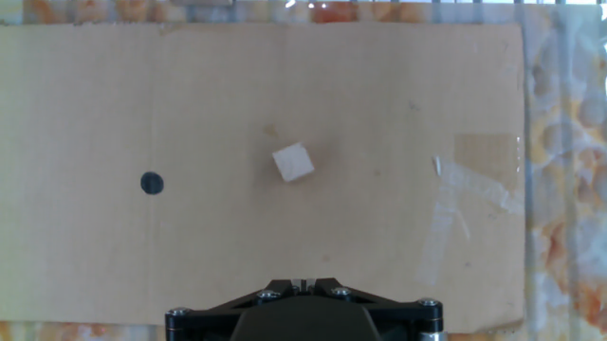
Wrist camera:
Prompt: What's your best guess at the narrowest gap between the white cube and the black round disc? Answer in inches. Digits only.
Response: 4.4

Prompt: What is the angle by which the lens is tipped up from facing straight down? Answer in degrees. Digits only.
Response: 3

